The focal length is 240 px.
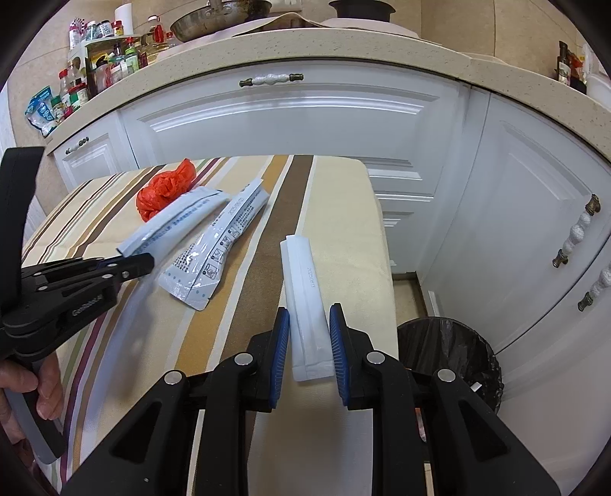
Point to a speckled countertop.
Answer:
(305, 45)

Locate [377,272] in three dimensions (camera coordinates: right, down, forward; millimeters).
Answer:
(54, 13, 177)

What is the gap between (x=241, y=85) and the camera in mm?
334

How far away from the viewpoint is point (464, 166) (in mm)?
429

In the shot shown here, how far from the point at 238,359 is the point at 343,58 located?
0.471 meters

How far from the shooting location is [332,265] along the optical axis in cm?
18.3

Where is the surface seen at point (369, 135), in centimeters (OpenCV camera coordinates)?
(12.9, -25.5, 43.6)

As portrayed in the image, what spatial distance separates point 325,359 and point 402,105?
1.589 feet

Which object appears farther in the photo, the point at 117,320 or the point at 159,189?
the point at 159,189

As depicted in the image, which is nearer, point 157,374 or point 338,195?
point 157,374

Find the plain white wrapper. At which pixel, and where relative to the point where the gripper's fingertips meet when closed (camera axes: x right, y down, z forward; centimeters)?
(305, 305), offset (-0.3, -0.9, -0.2)

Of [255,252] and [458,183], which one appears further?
[458,183]

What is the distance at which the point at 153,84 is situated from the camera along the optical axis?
305 mm

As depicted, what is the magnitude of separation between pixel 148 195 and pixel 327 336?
245 mm

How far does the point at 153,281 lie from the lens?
0.573 feet

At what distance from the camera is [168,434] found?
40 mm

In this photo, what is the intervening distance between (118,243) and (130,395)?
18.9 cm

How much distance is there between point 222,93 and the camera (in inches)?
14.20

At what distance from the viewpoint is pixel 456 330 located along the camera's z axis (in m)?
0.369
